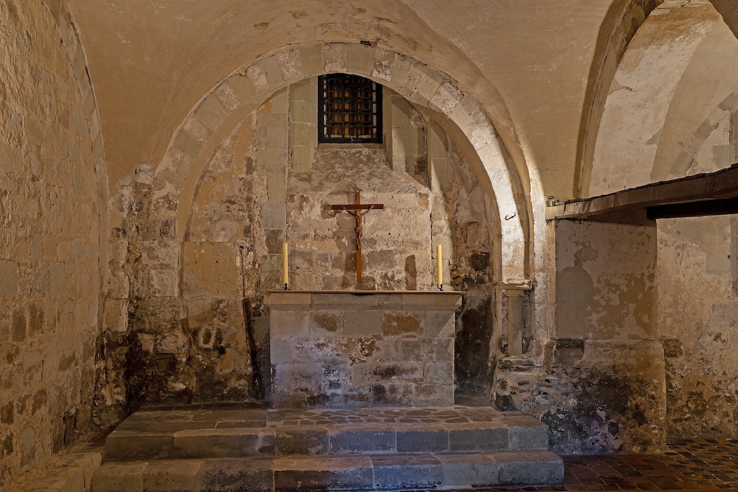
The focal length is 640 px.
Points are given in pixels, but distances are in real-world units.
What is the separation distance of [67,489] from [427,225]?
4037 millimetres

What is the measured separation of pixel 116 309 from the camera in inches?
219

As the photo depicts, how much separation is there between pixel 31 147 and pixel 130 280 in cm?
193

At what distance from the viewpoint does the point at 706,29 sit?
432 cm

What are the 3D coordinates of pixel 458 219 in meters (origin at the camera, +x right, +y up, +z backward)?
(0.93, 0.28, -6.65)

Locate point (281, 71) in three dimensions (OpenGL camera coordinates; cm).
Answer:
(-81, 163, -600)

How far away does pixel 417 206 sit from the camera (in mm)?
6652

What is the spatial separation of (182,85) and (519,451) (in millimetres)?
3993

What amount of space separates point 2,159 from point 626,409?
15.9 ft

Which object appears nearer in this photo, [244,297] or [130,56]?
[130,56]

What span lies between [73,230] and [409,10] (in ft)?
9.84

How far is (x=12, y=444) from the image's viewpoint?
372 centimetres

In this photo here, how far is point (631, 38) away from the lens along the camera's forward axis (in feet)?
14.5

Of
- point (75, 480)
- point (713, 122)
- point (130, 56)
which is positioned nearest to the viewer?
point (75, 480)

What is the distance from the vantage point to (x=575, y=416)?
530cm

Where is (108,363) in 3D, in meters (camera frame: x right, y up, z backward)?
(-2.24, -1.01, -5.53)

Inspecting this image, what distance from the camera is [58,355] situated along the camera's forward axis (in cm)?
446

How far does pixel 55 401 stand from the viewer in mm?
4449

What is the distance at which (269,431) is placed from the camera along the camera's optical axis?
15.9ft

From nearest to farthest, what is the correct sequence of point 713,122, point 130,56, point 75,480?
point 75,480, point 130,56, point 713,122

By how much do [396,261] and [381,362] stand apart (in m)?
1.35

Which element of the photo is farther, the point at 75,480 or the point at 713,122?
the point at 713,122

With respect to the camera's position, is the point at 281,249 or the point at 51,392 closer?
the point at 51,392
